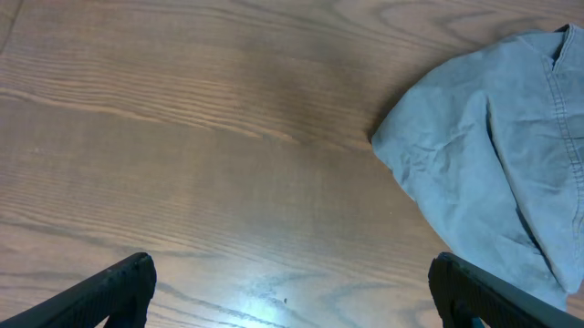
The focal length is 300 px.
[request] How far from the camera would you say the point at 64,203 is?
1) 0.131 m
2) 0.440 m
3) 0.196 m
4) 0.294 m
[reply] 2
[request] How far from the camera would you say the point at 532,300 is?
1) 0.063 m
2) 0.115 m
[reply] 1
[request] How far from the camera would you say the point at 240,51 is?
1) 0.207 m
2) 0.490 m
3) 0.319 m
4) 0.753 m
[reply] 2
